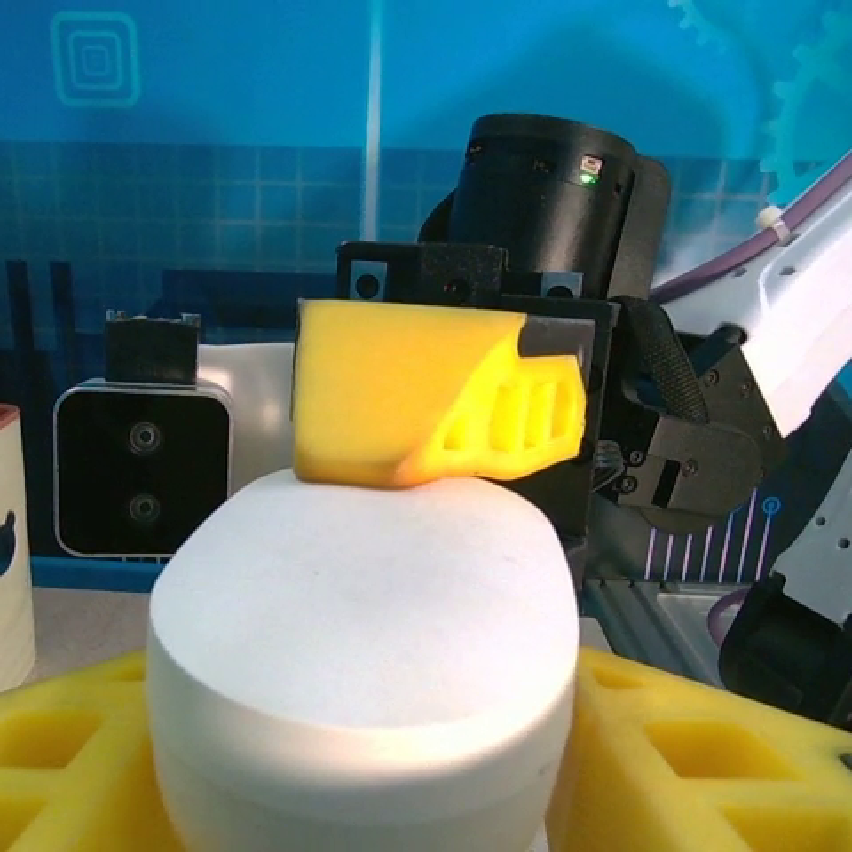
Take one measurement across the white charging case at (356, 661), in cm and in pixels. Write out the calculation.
Real span ≈ 3.9 cm
Endpoints: (148, 661), (575, 661)
Span in pixels = 575 - 148 = 427 px
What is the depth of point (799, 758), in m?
0.060
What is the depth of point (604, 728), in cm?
6.6
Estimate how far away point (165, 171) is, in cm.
62.0
